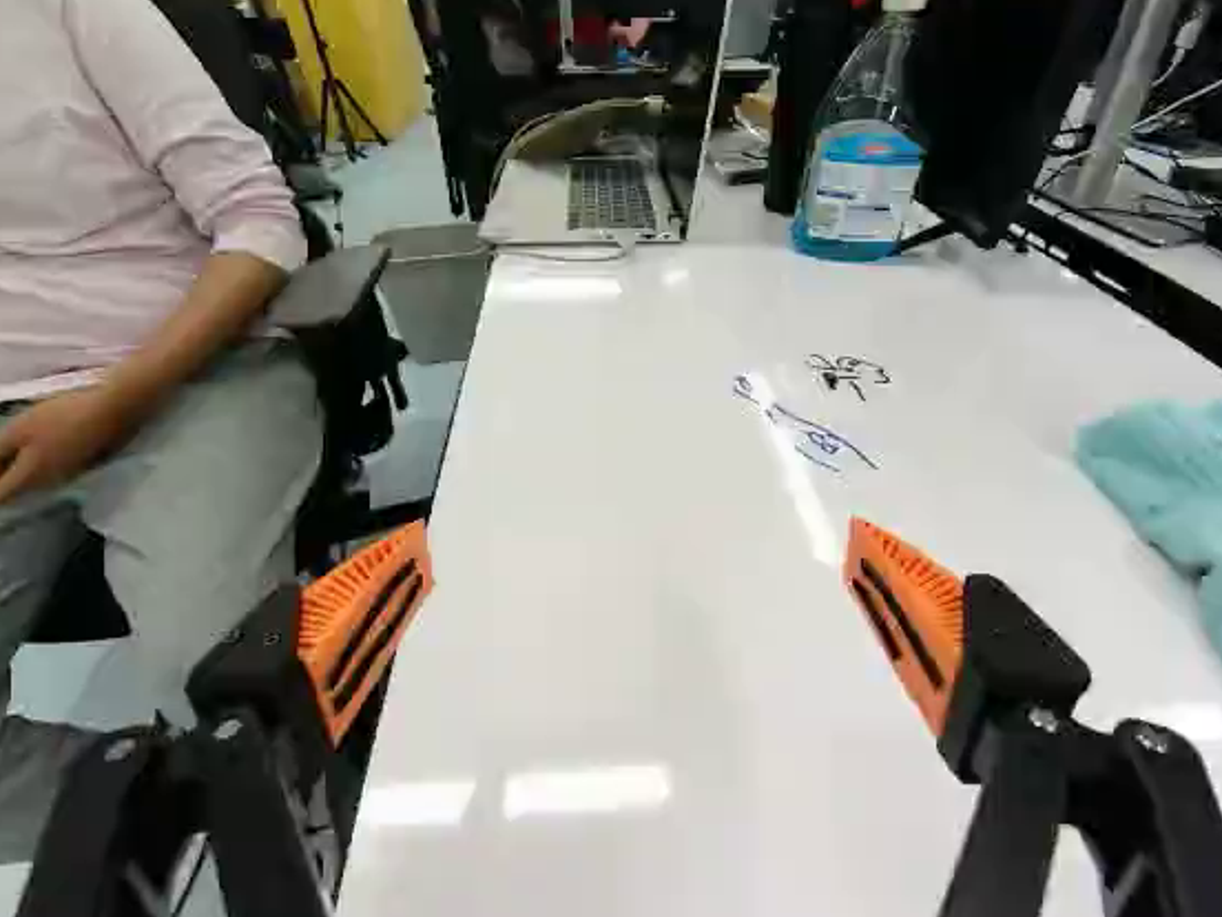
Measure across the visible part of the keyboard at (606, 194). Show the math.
True size ≈ 9.9 cm
Edges: (570, 194), (649, 194)
Apparent size = 649 - 570 = 79 px
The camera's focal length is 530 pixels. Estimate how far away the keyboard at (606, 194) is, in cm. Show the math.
Distance = focal length * true size / apparent size = 530 * 9.9 / 79 = 66.4 cm
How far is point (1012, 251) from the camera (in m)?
0.586
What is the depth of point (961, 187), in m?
0.512
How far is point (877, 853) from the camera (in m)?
0.175
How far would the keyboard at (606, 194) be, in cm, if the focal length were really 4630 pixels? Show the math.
Distance = focal length * true size / apparent size = 4630 * 9.9 / 79 = 580.2 cm
